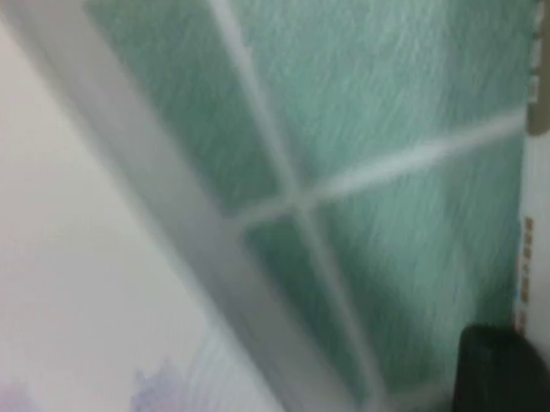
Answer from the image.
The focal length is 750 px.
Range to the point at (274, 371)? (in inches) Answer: 4.1
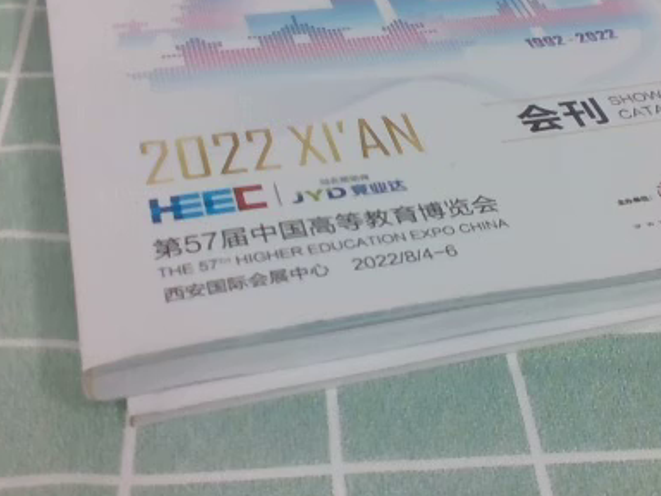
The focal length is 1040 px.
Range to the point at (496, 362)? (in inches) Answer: 10.6
